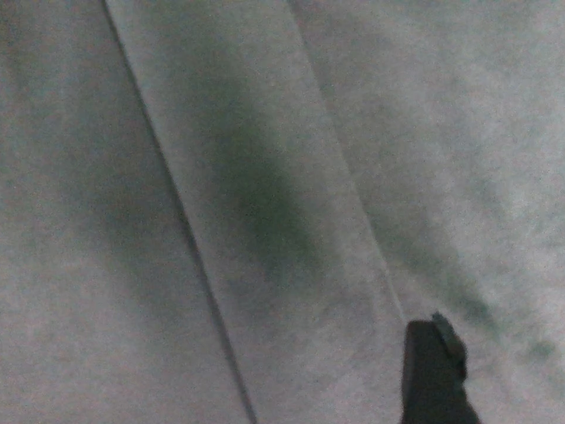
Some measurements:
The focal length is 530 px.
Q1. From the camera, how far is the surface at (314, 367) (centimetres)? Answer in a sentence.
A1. The distance from the camera to the surface at (314, 367) is 15.7 cm.

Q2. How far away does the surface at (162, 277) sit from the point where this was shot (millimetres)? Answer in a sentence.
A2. The camera sees the surface at (162, 277) at a depth of 152 mm.

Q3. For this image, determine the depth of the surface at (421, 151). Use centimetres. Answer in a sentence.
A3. The estimated depth of the surface at (421, 151) from the camera is 15.5 cm.

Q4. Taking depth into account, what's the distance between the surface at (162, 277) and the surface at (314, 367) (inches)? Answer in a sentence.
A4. The direct distance between the surface at (162, 277) and the surface at (314, 367) works out to 2.0 in.

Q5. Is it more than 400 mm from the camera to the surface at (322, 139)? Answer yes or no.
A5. No.

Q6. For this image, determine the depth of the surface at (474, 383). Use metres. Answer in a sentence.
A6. Along the camera's viewing axis, the surface at (474, 383) is 0.161 m out.

